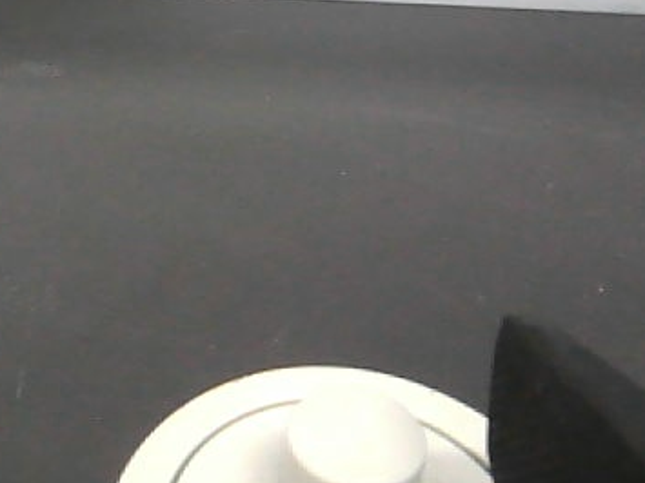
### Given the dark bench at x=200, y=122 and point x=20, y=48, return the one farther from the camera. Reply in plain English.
That would be point x=20, y=48.

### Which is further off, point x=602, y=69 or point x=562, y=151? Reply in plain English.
Point x=602, y=69, I'd say.

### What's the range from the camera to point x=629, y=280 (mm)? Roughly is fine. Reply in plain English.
The depth is 373 mm.

